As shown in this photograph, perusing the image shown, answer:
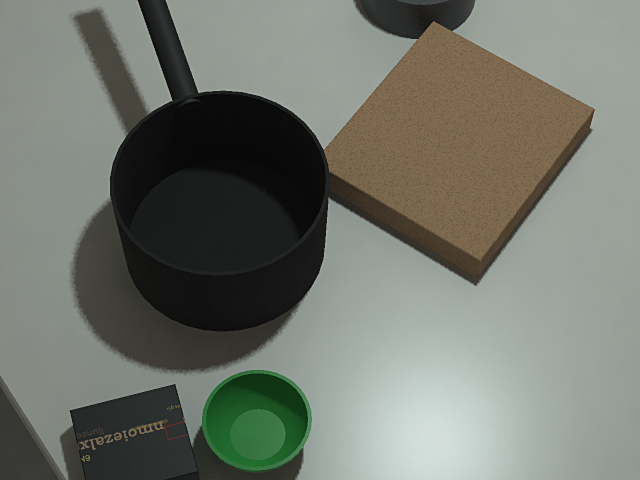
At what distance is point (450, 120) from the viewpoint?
134.4 centimetres

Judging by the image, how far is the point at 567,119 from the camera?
1345 mm

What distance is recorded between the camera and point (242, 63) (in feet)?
4.617

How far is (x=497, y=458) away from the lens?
1.217 meters

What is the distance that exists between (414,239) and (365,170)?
0.229 feet

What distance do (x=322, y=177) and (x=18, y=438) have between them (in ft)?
3.232

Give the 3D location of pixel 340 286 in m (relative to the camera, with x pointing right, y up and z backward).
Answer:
(0.017, -0.038, -1.293)

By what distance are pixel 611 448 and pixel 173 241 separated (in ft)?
1.273

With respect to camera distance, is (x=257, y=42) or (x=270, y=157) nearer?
(x=270, y=157)

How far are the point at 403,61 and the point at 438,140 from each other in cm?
8.7

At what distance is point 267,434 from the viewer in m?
1.221

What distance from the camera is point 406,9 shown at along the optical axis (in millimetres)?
1390

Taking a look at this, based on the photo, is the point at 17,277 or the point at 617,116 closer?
the point at 17,277

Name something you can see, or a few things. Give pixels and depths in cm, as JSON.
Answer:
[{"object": "bowl", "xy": [256, 420], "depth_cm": 122.7}]

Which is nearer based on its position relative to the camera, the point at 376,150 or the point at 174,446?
the point at 174,446

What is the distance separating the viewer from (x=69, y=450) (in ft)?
3.994

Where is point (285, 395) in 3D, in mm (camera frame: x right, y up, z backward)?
(-26, -119, -1223)

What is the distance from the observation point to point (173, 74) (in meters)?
1.279
